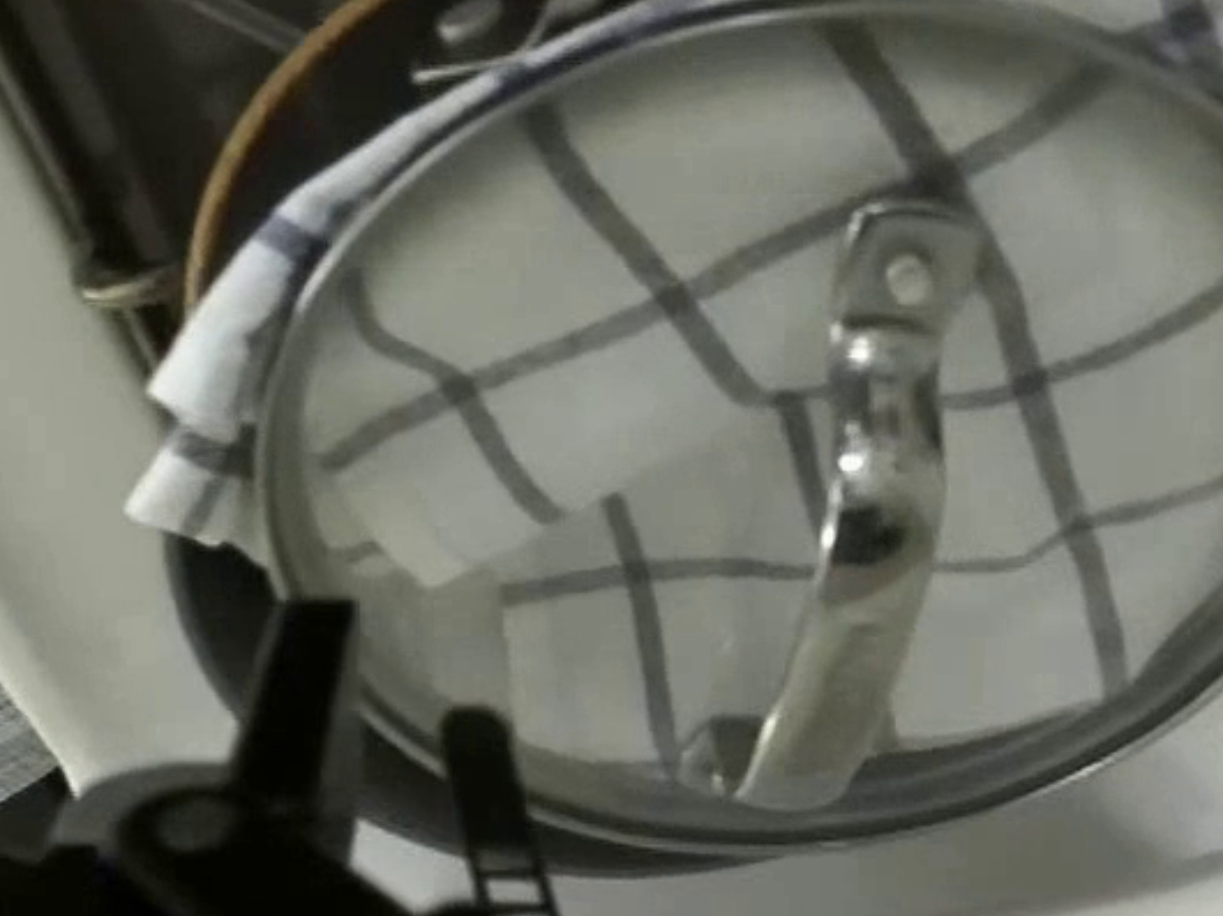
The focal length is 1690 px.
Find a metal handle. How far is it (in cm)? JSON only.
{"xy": [914, 245], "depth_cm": 22.5}
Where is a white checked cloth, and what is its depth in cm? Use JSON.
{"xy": [566, 407], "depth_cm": 25.4}
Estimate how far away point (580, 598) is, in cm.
30.7
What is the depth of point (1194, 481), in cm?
25.4
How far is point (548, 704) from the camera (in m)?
0.318
